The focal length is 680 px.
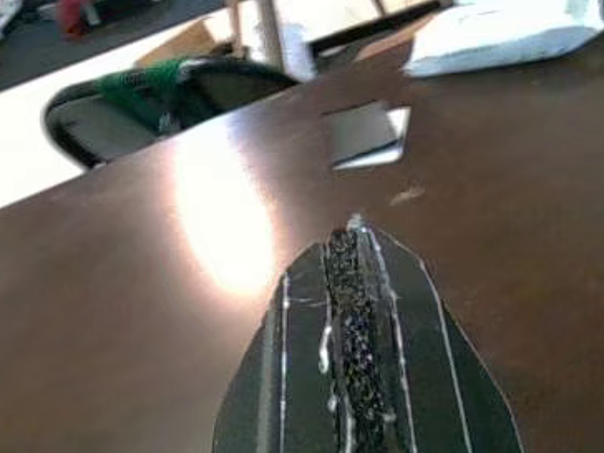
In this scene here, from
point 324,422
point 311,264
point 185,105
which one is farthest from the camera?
point 185,105

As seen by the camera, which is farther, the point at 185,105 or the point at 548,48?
the point at 185,105

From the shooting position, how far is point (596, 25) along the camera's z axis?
56.0 cm

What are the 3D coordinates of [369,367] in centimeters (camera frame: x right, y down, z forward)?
(0.7, 1.6, 7.7)

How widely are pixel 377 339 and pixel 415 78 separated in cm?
59.2

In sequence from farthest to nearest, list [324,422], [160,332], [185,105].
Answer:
[185,105] > [160,332] > [324,422]

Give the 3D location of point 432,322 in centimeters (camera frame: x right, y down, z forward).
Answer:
(1.6, 1.1, 8.4)

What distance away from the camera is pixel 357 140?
1.885 ft

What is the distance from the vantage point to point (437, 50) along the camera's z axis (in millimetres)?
610

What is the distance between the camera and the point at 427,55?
0.611m

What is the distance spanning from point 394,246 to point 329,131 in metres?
0.521

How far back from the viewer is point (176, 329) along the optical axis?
447 millimetres

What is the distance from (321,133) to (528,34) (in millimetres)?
195

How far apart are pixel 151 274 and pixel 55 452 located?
0.153m

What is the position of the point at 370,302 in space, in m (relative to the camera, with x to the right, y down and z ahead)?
(0.008, 0.009, 0.086)

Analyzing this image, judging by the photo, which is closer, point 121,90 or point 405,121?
point 405,121

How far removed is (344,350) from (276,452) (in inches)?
0.60

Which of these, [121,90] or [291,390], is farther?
[121,90]

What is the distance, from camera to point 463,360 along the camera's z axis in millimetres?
79

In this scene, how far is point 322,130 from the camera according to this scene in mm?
616

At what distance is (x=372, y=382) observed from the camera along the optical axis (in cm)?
7.6

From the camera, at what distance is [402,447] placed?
7.0 centimetres

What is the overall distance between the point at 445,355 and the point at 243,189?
0.498m
